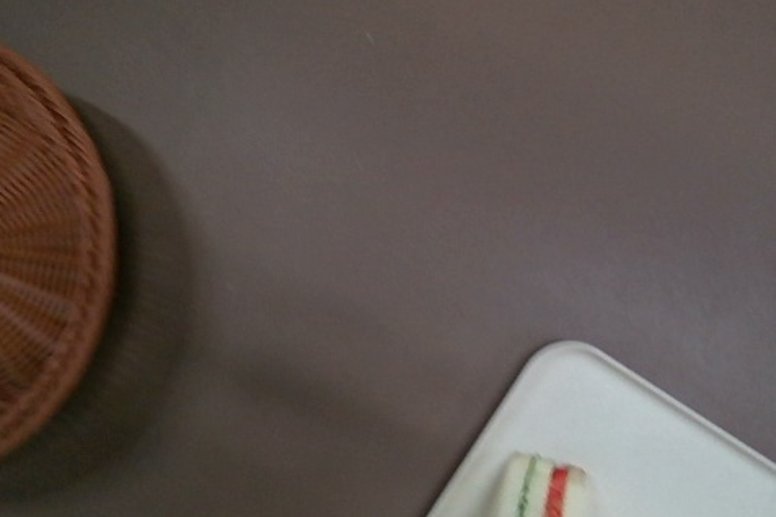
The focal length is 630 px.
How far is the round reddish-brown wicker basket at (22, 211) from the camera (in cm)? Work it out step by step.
Physical size ≈ 23.2 cm
Edge pixels: (22, 61), (22, 442)
Size in the image = 442 - 61 = 381 px
Distance = focal length × physical size / size in the image = 630 × 23.2 / 381 = 38.4 cm
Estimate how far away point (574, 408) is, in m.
0.410
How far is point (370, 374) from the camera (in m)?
0.423
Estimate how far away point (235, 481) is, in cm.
42.6
